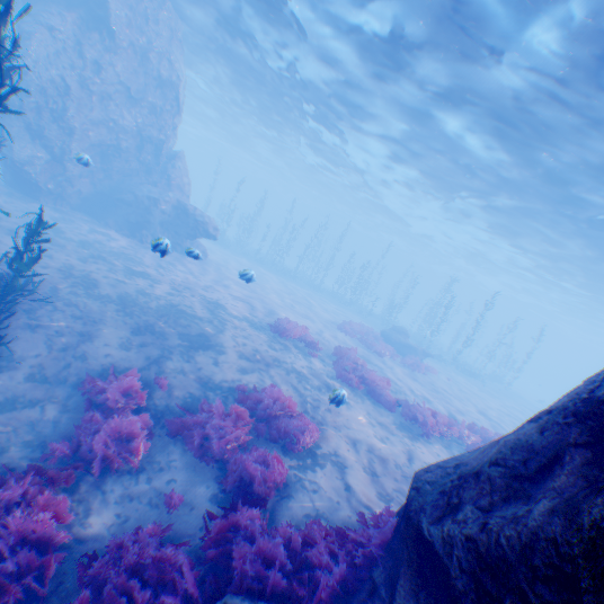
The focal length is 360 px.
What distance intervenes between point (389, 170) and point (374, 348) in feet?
53.4

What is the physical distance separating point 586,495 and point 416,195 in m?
33.7

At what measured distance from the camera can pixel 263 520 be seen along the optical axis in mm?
5575

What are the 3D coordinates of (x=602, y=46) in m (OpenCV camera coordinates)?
(8.53, -7.23, 10.12)

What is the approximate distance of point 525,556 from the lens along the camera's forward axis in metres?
2.65

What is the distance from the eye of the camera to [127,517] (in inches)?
231

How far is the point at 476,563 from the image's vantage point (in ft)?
10.1

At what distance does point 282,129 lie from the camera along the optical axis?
3388cm

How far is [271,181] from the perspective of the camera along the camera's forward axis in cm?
7610

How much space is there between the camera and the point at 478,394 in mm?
25872

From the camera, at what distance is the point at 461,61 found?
13495 mm

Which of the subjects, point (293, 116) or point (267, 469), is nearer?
point (267, 469)

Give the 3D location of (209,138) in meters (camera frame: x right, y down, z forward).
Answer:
(-15.32, -27.06, 60.03)

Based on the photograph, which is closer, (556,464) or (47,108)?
(556,464)

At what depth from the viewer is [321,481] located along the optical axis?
7.25 m

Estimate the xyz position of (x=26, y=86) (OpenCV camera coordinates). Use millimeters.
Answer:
(-12231, -9576, 16277)

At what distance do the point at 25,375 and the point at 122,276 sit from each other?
6323 millimetres

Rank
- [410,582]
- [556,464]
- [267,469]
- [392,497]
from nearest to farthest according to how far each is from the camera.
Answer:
[556,464], [410,582], [267,469], [392,497]

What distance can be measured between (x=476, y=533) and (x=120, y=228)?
2179cm

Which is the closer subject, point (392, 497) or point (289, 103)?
point (392, 497)

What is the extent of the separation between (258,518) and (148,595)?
1.80m

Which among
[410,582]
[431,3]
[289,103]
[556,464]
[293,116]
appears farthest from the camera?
[293,116]

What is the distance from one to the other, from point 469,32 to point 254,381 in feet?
43.8
